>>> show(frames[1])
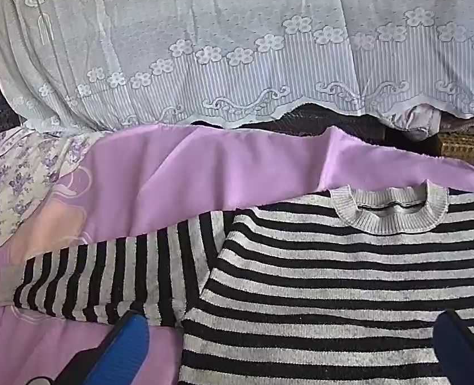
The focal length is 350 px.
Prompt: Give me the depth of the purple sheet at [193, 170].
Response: 20.6 inches

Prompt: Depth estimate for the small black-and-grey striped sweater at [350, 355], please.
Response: 10.1 inches

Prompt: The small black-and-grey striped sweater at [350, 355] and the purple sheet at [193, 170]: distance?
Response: 14.0 inches

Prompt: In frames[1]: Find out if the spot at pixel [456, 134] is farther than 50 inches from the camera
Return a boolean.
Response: false

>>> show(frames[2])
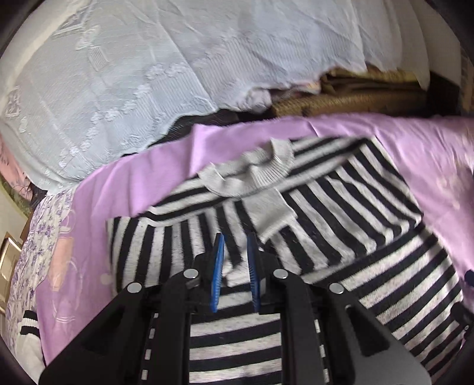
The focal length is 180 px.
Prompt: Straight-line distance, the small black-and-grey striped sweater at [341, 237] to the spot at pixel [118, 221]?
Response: 12.9 inches

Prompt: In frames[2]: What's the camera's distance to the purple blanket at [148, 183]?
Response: 13.0 inches

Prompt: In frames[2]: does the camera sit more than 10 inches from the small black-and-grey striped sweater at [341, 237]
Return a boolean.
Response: false

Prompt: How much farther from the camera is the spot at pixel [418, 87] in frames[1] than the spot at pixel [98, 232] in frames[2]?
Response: 10.0 inches

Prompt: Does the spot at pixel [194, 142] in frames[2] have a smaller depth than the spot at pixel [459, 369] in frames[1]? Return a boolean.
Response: false

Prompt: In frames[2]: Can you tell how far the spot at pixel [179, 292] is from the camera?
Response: 2.5 inches

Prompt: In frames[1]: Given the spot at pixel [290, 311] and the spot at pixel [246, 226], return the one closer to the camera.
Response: the spot at pixel [290, 311]

